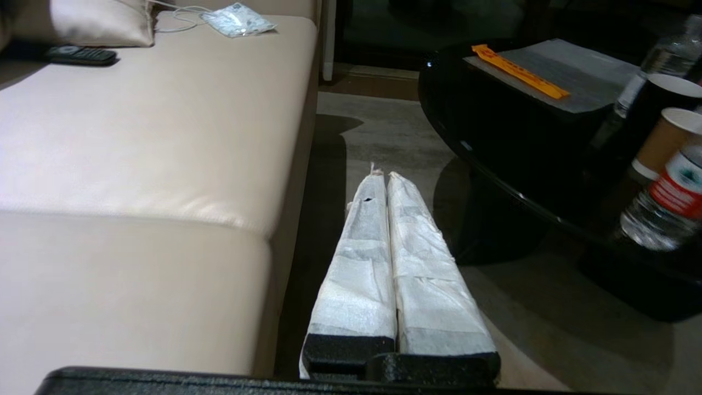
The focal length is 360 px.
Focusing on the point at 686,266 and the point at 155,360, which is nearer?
the point at 155,360

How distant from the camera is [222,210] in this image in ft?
1.405

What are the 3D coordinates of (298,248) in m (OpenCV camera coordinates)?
(-0.139, 0.119, 0.938)

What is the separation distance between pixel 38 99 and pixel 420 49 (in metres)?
1.637

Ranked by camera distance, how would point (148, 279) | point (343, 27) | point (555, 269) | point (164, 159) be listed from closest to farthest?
point (148, 279) < point (164, 159) < point (555, 269) < point (343, 27)

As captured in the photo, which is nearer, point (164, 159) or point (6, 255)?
point (6, 255)

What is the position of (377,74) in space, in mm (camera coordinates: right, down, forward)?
(134, -661, 1818)

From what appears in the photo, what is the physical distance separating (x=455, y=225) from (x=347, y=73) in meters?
1.099

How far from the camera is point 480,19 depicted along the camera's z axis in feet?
5.604

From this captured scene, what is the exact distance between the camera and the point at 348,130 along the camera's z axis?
4.600 ft

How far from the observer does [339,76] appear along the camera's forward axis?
1778mm

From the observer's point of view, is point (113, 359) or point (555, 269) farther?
point (555, 269)

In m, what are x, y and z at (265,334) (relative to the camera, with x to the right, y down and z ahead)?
(-0.087, 0.134, 0.359)

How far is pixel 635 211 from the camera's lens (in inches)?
17.29

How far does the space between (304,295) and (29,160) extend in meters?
0.562

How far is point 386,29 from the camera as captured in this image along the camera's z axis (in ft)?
5.722

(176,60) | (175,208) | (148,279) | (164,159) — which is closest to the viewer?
(148,279)

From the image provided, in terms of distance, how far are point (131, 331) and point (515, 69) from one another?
882 mm

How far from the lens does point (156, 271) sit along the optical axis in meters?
0.356

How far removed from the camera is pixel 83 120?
1.741 feet

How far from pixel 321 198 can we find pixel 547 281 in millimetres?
669

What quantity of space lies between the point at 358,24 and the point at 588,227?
1588 mm

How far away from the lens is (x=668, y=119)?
0.516 m
